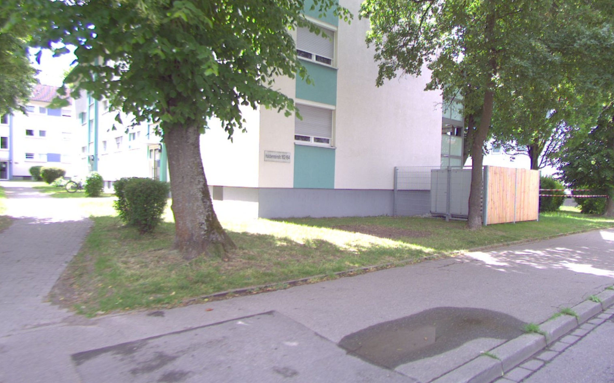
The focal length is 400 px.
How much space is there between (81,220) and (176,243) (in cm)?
594

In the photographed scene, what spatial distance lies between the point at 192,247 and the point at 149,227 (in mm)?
2898

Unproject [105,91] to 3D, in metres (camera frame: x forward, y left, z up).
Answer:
(5.10, 2.55, 1.23)

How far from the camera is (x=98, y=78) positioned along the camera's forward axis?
482 centimetres

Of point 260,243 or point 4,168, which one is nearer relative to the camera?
point 260,243

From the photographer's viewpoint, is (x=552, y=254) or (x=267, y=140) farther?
(x=267, y=140)

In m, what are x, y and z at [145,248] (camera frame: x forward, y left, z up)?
(6.88, 2.76, -0.95)

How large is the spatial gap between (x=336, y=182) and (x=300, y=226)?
155 inches

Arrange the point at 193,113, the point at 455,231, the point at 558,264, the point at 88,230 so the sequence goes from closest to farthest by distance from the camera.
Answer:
the point at 193,113, the point at 558,264, the point at 88,230, the point at 455,231

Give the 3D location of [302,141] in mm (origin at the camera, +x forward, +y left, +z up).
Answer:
(13105, 133, 1589)

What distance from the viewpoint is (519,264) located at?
753 centimetres

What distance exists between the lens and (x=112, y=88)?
5.27m

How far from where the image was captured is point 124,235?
830 cm

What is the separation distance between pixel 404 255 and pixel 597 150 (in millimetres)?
20618

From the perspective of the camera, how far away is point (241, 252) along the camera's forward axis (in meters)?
6.65

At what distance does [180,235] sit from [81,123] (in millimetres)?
31605

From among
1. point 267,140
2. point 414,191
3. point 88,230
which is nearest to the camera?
point 88,230

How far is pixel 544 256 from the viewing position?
8.47 metres

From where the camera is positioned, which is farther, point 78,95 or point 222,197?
point 222,197

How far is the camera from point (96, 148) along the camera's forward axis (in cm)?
2838

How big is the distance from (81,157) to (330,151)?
88.3ft

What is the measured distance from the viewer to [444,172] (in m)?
15.4

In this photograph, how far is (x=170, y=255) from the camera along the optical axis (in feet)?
20.4
